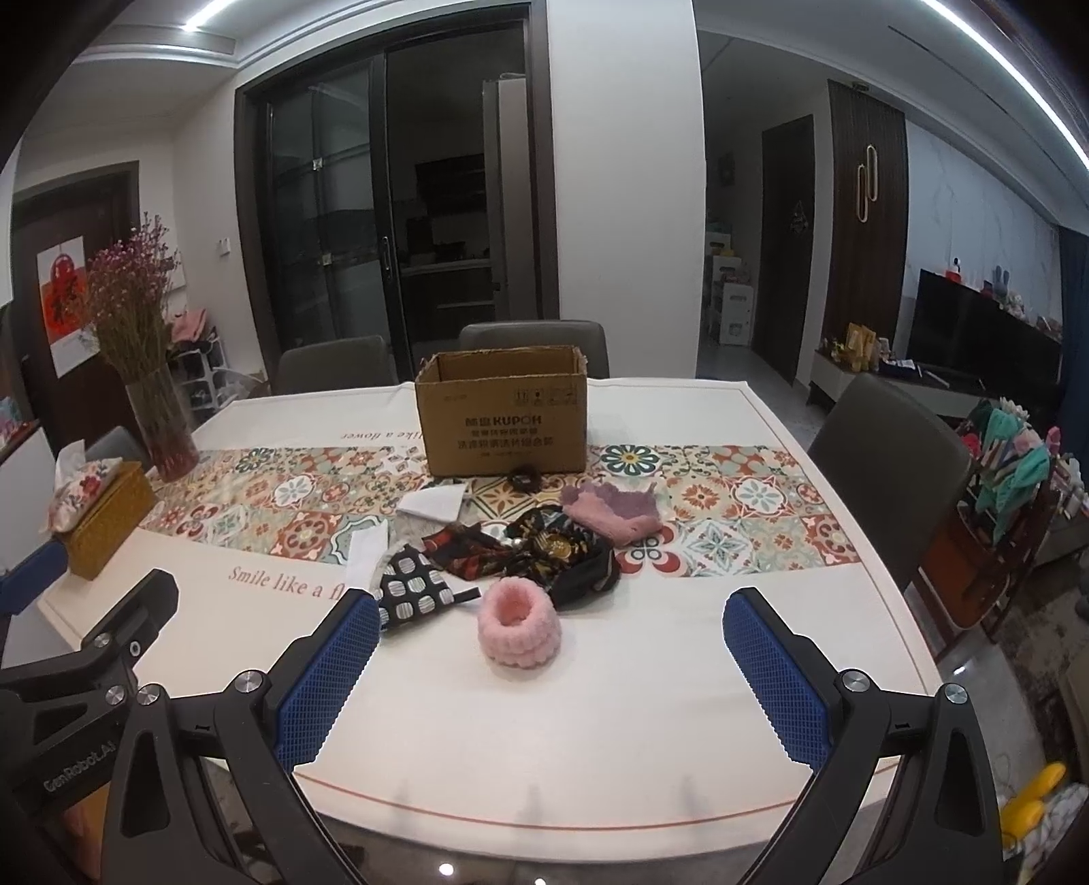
For my lab report, what is the width of the cardboard box @ [493, 410]? -> 9.0 inches.
